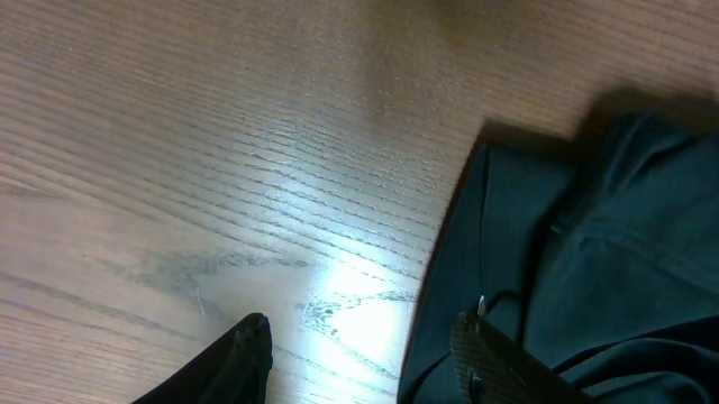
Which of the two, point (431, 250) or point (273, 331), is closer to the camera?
point (431, 250)

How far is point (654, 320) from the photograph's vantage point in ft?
0.627

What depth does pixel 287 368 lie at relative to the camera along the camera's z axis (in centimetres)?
24.5

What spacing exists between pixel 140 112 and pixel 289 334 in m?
0.156

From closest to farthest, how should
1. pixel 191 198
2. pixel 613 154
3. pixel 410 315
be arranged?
pixel 613 154 < pixel 191 198 < pixel 410 315

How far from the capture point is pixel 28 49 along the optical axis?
181 mm

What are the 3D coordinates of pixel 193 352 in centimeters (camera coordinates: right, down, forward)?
(-11.3, 10.1, 24.2)

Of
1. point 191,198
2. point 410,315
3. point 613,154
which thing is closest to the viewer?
point 613,154

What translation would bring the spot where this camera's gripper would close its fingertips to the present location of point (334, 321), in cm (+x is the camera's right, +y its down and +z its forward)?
(-1.7, 4.2, 13.6)

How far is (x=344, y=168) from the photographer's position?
0.198 m

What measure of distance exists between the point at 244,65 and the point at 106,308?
0.587ft

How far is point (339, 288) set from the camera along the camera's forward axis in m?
0.223

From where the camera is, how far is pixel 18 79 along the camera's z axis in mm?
186

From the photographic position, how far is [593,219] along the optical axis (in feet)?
0.587

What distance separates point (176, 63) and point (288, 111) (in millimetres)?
60

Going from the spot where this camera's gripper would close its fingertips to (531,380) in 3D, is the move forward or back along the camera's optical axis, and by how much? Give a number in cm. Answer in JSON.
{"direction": "back", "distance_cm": 3.3}

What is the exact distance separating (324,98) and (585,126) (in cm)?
13.7

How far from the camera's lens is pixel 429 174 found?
0.652 feet

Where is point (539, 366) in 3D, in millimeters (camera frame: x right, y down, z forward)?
(33, 31, 68)

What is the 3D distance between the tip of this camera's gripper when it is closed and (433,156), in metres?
0.122

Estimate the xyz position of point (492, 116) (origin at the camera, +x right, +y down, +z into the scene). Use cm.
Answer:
(6.7, -4.5, 18.8)

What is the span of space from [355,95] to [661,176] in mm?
153

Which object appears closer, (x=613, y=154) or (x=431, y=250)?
(x=613, y=154)

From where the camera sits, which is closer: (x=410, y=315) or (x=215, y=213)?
(x=215, y=213)

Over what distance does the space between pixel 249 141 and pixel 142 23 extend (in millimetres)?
75

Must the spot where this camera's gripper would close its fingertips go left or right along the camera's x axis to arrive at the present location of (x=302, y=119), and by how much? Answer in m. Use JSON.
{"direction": "left", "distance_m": 0.030}

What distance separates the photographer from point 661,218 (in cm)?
17.6
